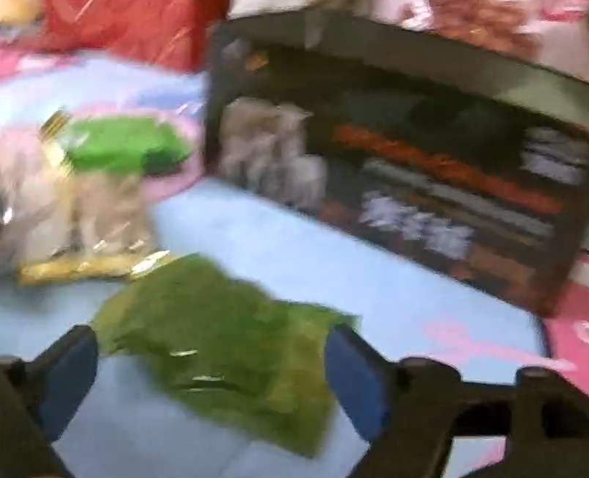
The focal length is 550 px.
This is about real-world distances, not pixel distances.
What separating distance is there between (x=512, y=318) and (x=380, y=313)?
5.9 cm

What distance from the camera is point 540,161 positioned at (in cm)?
19.4

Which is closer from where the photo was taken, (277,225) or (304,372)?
(304,372)

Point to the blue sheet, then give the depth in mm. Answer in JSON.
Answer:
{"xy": [260, 241], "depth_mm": 244}

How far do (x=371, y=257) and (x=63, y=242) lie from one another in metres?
0.131

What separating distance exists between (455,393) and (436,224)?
0.150 metres

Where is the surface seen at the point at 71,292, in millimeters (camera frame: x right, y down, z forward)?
(-85, 21, 197)

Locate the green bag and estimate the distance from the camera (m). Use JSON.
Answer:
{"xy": [230, 366], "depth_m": 0.168}

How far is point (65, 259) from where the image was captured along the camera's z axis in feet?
0.635

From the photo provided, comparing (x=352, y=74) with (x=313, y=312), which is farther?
(x=352, y=74)

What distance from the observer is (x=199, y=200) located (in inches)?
10.47

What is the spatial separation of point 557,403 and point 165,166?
23.1cm

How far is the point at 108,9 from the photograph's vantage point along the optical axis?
448mm

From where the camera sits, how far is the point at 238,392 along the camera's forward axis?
0.540 feet

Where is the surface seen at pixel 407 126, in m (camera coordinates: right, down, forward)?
(0.047, -0.045, 0.218)

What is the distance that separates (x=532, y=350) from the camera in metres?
0.200

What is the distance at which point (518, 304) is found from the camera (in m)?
0.222

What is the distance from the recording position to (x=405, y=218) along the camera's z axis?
0.773ft

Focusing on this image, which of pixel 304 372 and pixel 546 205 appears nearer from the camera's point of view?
pixel 304 372
